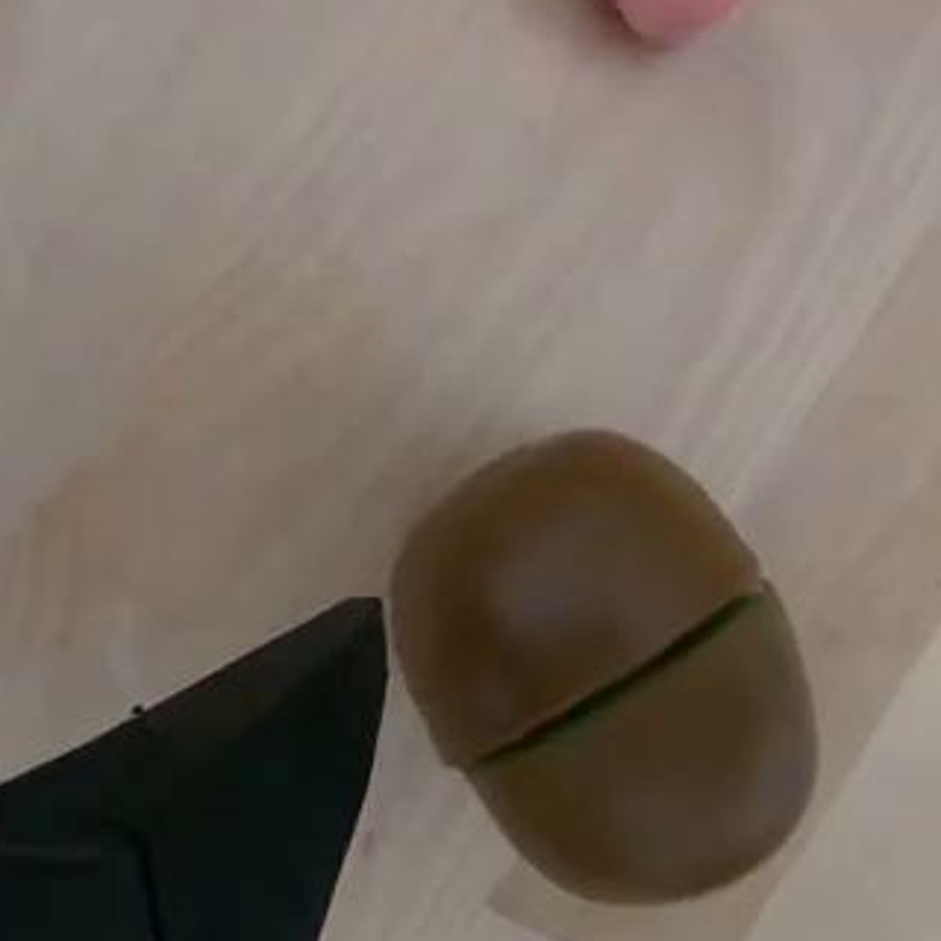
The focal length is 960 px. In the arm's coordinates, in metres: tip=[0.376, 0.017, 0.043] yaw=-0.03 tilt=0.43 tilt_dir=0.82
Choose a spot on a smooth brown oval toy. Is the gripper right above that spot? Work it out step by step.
Smooth brown oval toy: pixel (592, 633)
Where the gripper would land: (643, 625)
Offset right in the picture ≈ -0.006 m
Offset up in the picture ≈ -0.001 m
Picture right, in the arm's axes = (cos(yaw), sin(yaw)) = (cos(-0.03), sin(-0.03)) = (1.000, -0.030)
Picture up, in the arm's axes = (-sin(yaw), cos(yaw)) = (0.030, 1.000)
Move = offset right × picture right + offset up × picture up = -0.006 × (1.000, -0.030) + (-0.001) × (0.030, 1.000) = (-0.006, -0.001) m
New position = tip + move = (0.376, 0.017) + (-0.006, -0.001) = (0.370, 0.016) m
Length of the move = √((-0.006)² + (-0.001)²) = 0.006 m
Lined up (within 0.02 m)? 0.006 < 0.02, so yes
